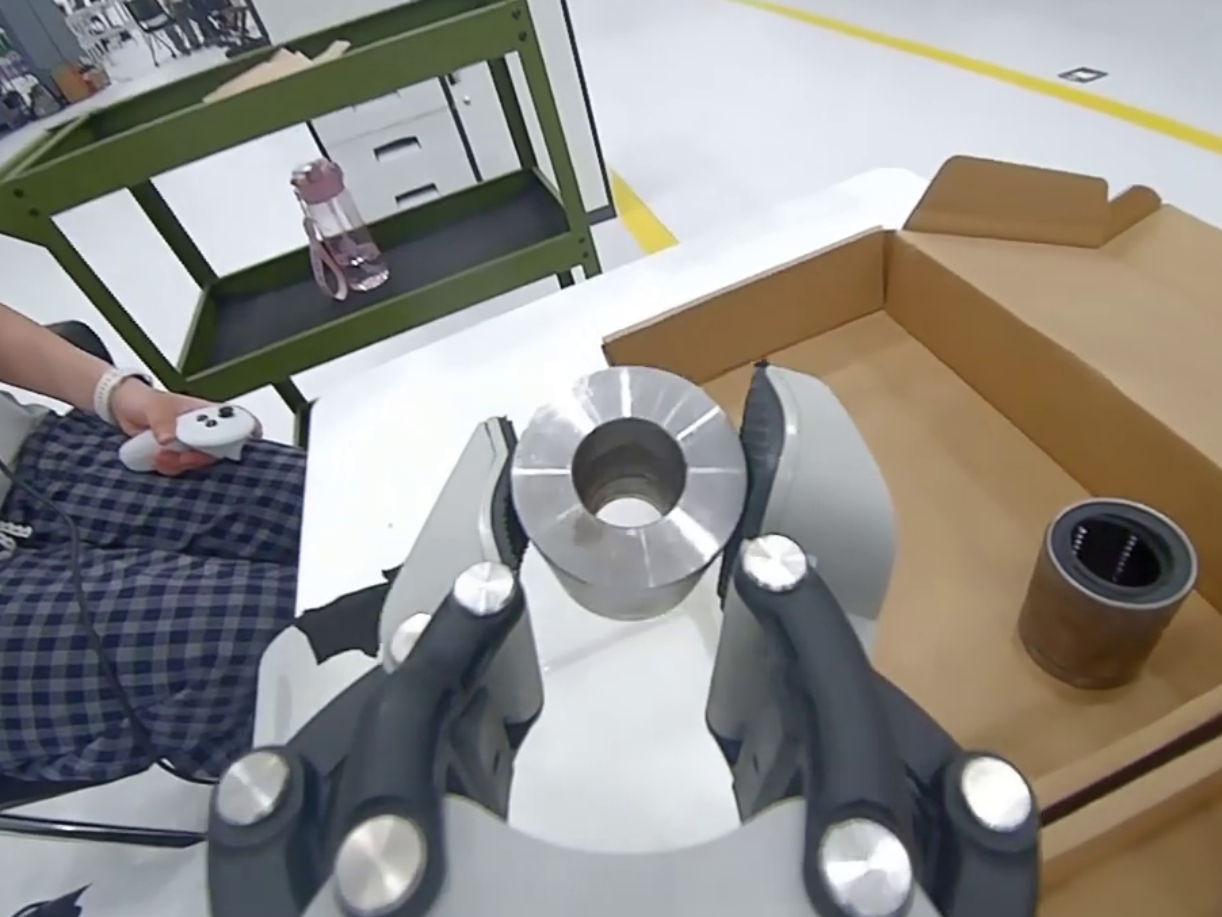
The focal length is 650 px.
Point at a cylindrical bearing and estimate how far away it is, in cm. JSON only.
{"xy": [1135, 550], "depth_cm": 25.0}
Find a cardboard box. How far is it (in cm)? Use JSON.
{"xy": [1038, 346], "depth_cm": 34.0}
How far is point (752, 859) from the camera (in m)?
0.06
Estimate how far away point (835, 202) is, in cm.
59.7
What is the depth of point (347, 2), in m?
1.46
